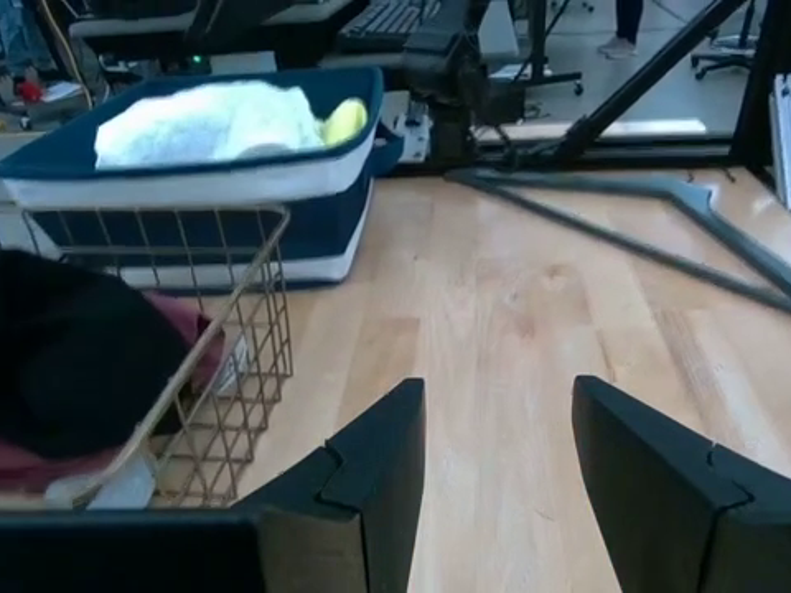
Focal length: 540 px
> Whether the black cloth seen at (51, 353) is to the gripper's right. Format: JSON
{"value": false}
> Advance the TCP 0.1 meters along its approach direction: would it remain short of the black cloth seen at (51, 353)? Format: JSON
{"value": true}
